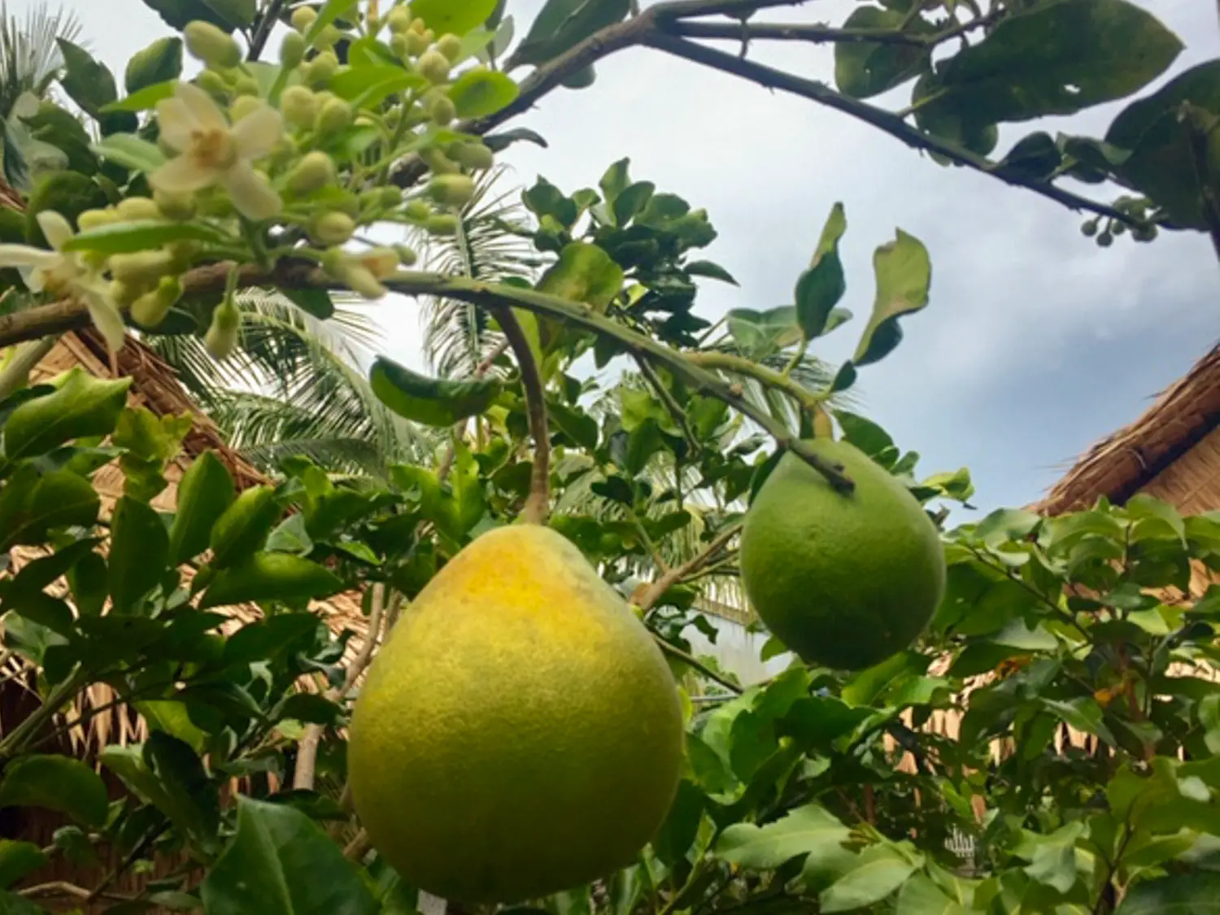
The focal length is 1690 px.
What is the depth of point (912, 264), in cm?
84.8
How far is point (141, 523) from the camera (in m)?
0.937
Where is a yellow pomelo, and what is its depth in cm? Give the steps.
Pixel: (516, 726)
Opposite edges: (476, 898), (556, 532)
Size in the image = √((556 - 476)² + (898 - 532)²) = 375 px
Physical size ≈ 15.2 cm
Distance from the camera = focal length × physical size / size in the image = 1690 × 15.2 / 375 = 68.5 cm
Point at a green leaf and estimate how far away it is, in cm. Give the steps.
Pixel: (143, 236)
Opposite edges: (63, 246), (233, 239)
Size in the image = √((233 - 63)² + (246 - 239)²) = 170 px
Physical size ≈ 6.3 cm
Distance from the camera = focal length × physical size / size in the image = 1690 × 6.3 / 170 = 62.6 cm
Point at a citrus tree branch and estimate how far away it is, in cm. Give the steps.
Pixel: (533, 412)
Opposite edges: (511, 310), (546, 522)
Size in the image = √((546 - 511)² + (522 - 310)²) = 215 px
Physical size ≈ 9.8 cm
Distance from the camera = focal length × physical size / size in the image = 1690 × 9.8 / 215 = 77.0 cm
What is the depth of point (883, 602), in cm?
79.0
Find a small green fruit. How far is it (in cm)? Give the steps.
Pixel: (841, 560)
Opposite edges: (787, 455), (890, 655)
Size in the image = √((890 - 787)² + (655 - 455)²) = 225 px
Physical size ≈ 10.7 cm
Distance from the camera = focal length × physical size / size in the image = 1690 × 10.7 / 225 = 80.4 cm
